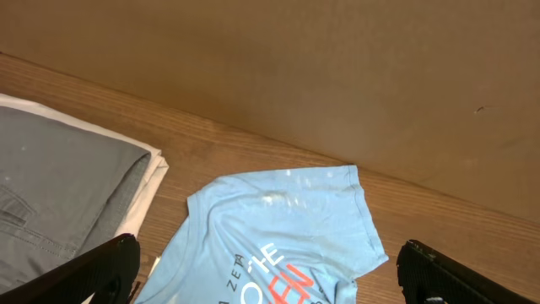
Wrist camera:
Tell me whether the jaws would still fall short of the T-shirt at (274, 243) once pushed 50 cm along their axis.
=> Nope.
Looking at the image, is the brown board at (391, 84) situated on the gripper's left or right?
=> right
Is the gripper going to be short of the brown board at (391, 84) even after moving 70 cm in the direction it points?
=> Nope.
